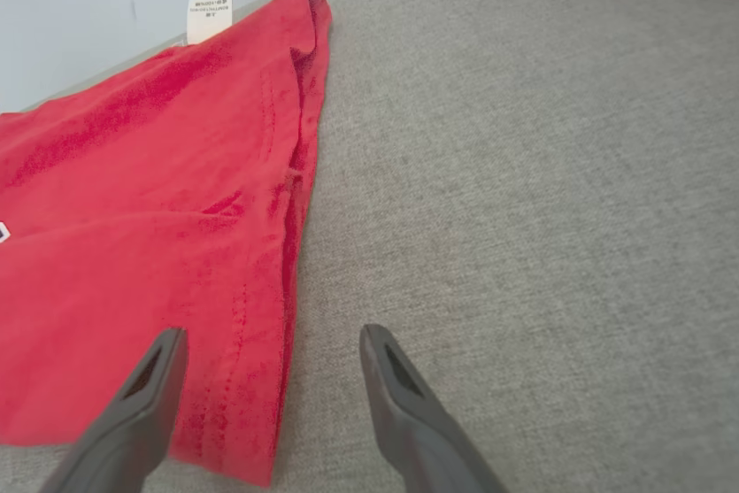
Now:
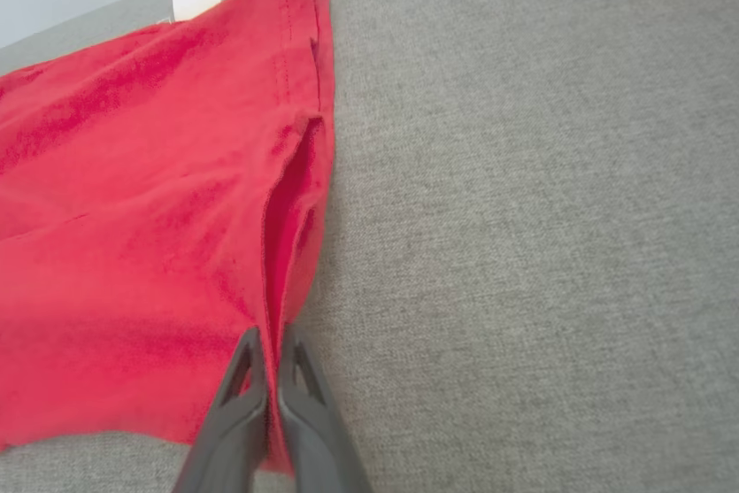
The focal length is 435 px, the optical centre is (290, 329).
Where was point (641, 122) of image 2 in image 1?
[700, 191]
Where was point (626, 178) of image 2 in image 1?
[694, 264]
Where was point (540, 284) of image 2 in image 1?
[607, 412]
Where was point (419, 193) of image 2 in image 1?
[441, 292]
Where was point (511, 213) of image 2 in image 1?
[558, 316]
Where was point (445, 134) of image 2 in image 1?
[463, 216]
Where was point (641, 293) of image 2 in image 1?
out of view
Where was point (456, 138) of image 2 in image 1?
[477, 221]
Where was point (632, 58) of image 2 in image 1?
[674, 111]
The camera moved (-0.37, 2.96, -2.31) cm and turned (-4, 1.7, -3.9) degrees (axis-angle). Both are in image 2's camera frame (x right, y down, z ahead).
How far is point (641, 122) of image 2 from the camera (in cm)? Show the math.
Match in image 1: (700, 191)
Lens distortion: too large to triangulate
Depth by eye ≈ 13.8 cm
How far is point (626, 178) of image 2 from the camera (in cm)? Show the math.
Match in image 1: (694, 264)
Lens distortion: too large to triangulate
Depth by eye ≈ 13.1 cm
